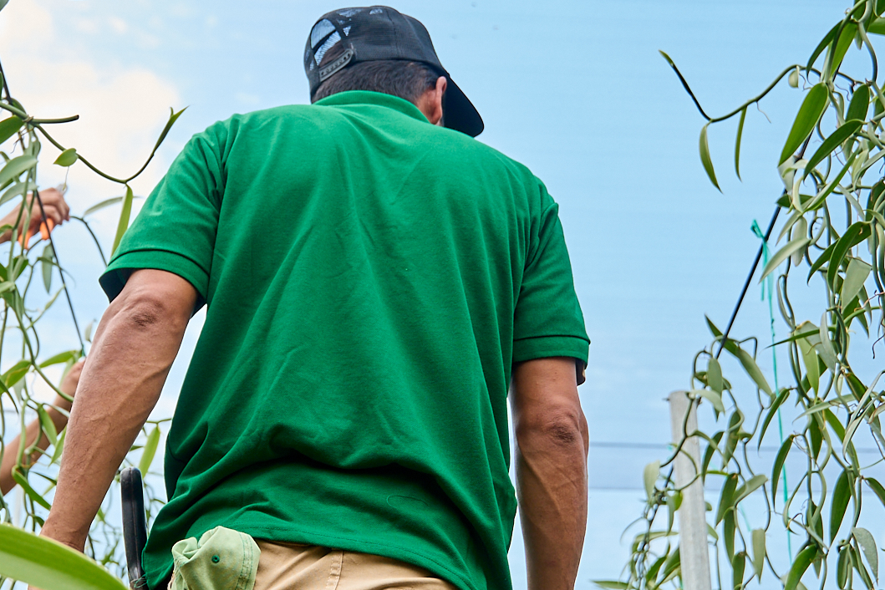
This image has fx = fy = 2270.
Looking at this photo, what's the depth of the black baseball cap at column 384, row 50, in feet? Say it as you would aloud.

ten feet

